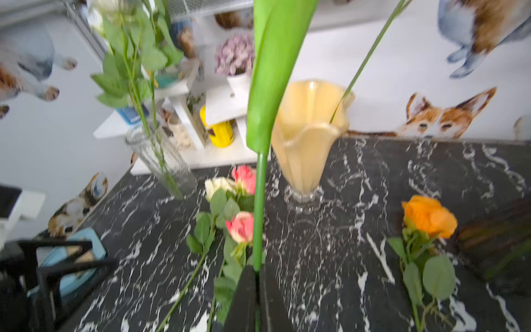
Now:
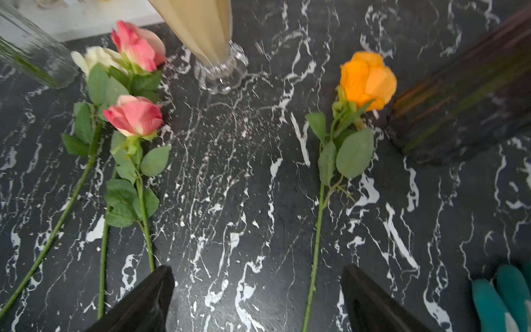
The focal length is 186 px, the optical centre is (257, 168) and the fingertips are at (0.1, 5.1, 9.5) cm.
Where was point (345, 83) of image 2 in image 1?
[411, 216]
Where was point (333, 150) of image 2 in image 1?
[417, 270]
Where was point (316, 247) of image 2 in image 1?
out of view
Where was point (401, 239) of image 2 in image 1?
out of view
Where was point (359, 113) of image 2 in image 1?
[431, 240]
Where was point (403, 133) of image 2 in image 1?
[478, 262]
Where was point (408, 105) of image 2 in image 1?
[475, 239]
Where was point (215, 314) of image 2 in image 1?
out of view
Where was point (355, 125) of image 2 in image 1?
[428, 250]
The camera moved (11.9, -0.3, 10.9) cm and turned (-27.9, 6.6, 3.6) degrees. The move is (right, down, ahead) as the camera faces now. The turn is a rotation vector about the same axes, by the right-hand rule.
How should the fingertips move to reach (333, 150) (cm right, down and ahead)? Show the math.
Match in image 1: (417, 270)
Lens distortion: small, but non-square pixels can throw off triangulation
Estimated depth ≈ 24.2 cm
Right of the camera = (x - centre x) × depth / focal length = (333 - 257) × 24.2 / 186 = 9.9 cm
Down from the camera = (y - centre y) × depth / focal length = (150 - 168) × 24.2 / 186 = -2.3 cm
From the fingertips = (right, down, depth) - fingertips = (9.9, -2.3, 24.2) - (0.1, 5.1, 9.5) = (9.8, -7.4, 14.7) cm
Between the fingers? no
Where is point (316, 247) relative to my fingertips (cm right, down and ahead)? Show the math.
Match in image 1: out of view, so can't triangulate
Estimated depth ≈ 23.5 cm
Right of the camera ≈ 7.4 cm
Down from the camera ≈ 9.3 cm
From the fingertips = (right, down, depth) - fingertips = (7.4, 9.3, 23.5) - (0.1, 5.1, 9.5) = (7.3, 4.2, 14.0) cm
Between the fingers? no
